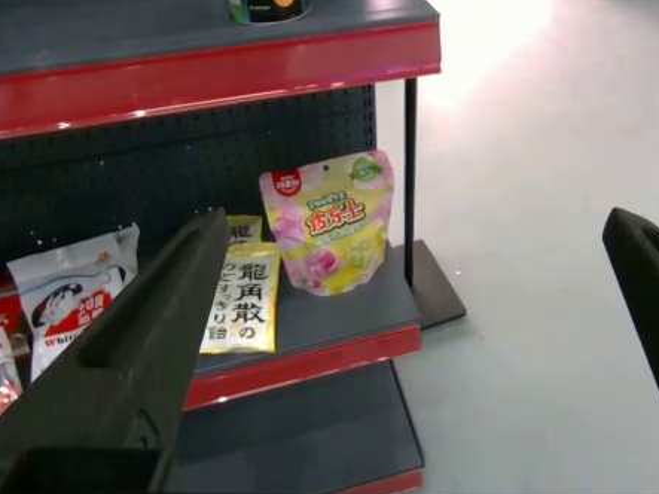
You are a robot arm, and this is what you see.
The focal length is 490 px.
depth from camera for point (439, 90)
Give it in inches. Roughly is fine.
Point (439, 90) sits about 83 in away.
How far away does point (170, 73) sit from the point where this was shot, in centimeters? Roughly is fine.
36 cm from the camera.
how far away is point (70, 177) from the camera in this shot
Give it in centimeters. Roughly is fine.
That's 77 cm.
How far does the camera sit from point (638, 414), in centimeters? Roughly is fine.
113 cm, roughly.
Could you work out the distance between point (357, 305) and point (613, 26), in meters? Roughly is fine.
About 2.64 m.
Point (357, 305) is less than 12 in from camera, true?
nope
